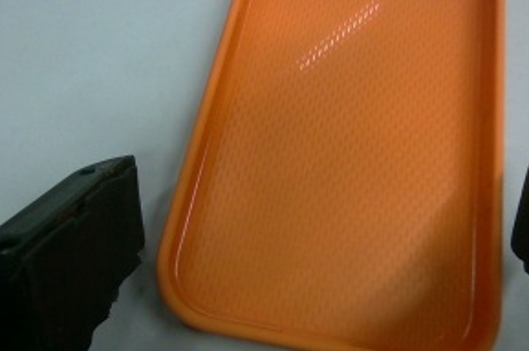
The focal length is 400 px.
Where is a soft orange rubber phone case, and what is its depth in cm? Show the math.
Location: (330, 251)
Edge pixels: (187, 154), (500, 158)
Size in pixels = √((500 - 187)² + (158 - 154)²) = 313 px
Physical size ≈ 8.0 cm
Depth = focal length · physical size / size in pixels = 400 · 8.0 / 313 = 10.2 cm
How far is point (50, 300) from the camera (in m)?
0.06
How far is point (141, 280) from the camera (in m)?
0.09
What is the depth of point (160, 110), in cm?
10.9
